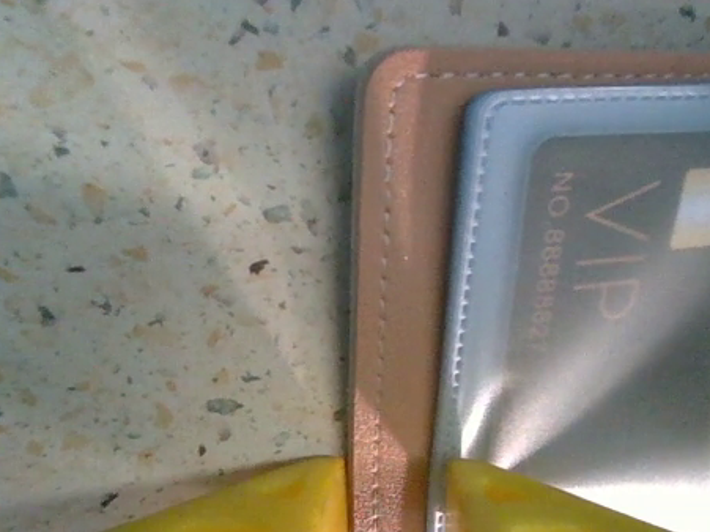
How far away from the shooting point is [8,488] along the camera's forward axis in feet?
0.26

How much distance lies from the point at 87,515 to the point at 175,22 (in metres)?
0.06

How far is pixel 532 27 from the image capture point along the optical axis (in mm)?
76

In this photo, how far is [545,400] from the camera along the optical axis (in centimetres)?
8.6

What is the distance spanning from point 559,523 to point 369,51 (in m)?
0.06

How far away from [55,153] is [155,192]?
0.035 ft

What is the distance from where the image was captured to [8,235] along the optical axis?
6.8 centimetres

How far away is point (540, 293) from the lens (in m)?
0.08

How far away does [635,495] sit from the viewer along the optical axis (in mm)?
97

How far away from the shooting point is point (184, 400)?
0.264ft

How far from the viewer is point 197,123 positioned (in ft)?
0.23

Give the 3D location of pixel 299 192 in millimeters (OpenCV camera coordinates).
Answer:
(-7, -9, 75)

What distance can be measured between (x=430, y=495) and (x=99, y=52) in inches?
2.86

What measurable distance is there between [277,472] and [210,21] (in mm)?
57

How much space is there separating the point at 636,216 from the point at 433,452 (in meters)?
0.04

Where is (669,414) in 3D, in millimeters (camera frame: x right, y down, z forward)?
(49, 23, 92)

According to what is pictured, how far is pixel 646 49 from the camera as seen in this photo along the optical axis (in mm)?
81

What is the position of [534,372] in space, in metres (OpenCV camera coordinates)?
(0.025, 0.015, 0.084)
